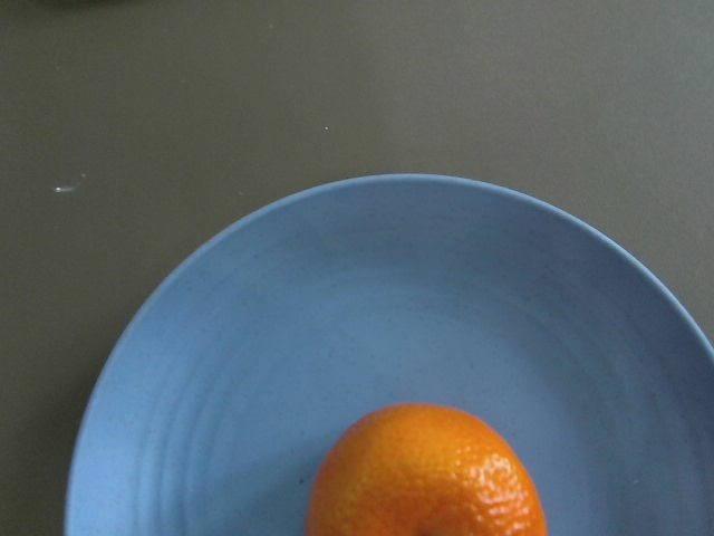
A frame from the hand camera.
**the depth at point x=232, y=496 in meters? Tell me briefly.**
0.190 metres.

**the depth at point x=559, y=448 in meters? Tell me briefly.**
It's about 0.189 metres away.

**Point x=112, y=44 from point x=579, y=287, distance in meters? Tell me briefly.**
0.224 metres

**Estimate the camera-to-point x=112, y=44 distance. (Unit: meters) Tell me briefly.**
Roughly 0.233 metres.

